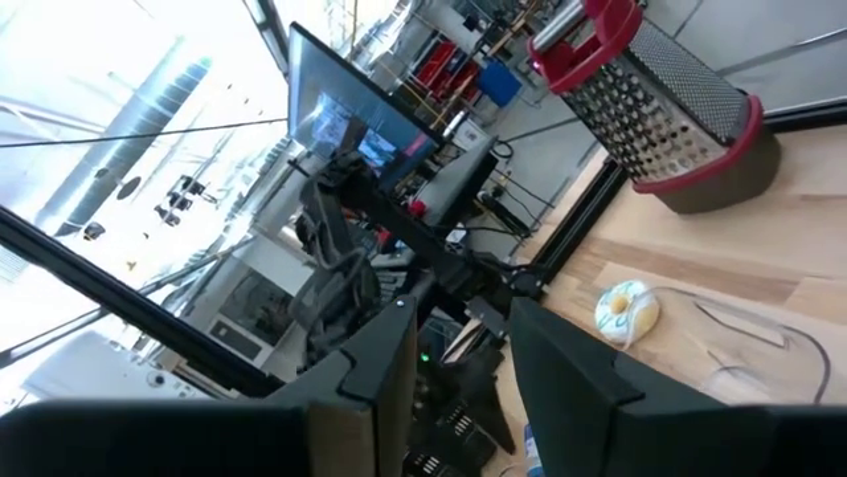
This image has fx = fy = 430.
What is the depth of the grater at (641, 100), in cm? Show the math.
Actual size ≈ 32.1 cm
Opposite edges: (545, 26), (759, 193)
Apparent size = √((759 − 545)² + (193 − 26)²) = 271 px
Depth = focal length × actual size / apparent size = 430 × 32.1 / 271 = 50.9 cm
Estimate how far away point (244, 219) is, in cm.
466.2
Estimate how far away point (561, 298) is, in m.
0.706
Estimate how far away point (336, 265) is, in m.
0.514
